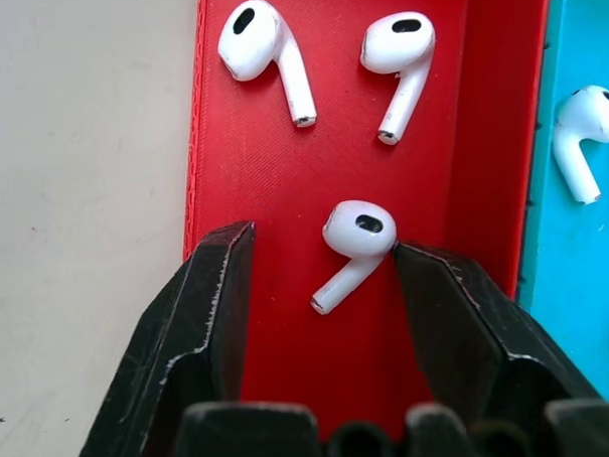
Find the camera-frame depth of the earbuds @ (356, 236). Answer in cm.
9.7 cm.
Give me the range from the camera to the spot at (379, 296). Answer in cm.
Roughly 10.8 cm.
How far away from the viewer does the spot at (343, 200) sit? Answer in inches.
Its depth is about 4.3 in.
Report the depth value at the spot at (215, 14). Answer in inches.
It's about 4.0 in away.
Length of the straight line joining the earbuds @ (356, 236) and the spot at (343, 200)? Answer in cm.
1.5 cm or so.
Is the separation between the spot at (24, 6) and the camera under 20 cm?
Yes
